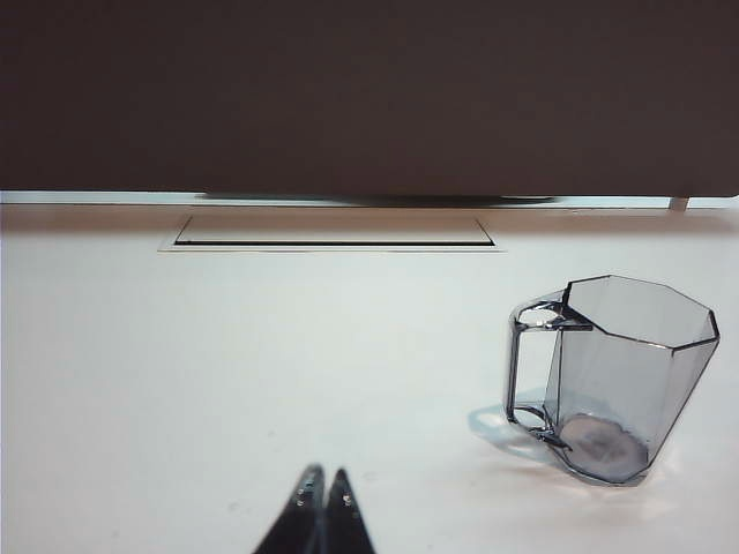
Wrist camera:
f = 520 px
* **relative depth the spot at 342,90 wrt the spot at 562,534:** 36 centimeters
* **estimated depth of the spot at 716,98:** 69 centimeters
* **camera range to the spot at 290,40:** 61 centimeters
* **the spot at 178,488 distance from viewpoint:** 30 centimeters
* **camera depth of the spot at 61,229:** 64 centimeters
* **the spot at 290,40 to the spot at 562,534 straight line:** 56 centimeters
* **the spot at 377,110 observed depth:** 66 centimeters
